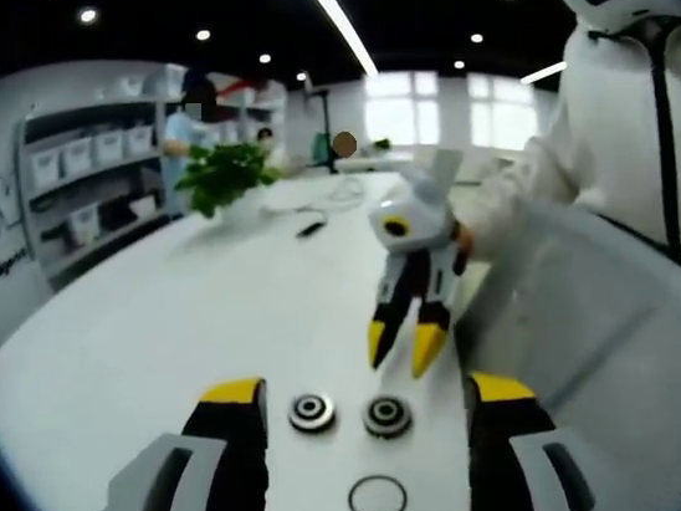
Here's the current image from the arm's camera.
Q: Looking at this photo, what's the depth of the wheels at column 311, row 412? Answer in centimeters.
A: approx. 20.2 cm
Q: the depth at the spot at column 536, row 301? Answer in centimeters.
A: approx. 19.3 cm
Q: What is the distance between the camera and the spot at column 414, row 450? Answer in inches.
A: approx. 6.7 in
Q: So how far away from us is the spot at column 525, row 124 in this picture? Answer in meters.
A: approx. 3.655 m
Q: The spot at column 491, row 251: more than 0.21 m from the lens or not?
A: yes
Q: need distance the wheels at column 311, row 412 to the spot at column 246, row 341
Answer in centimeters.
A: approx. 16.3 cm
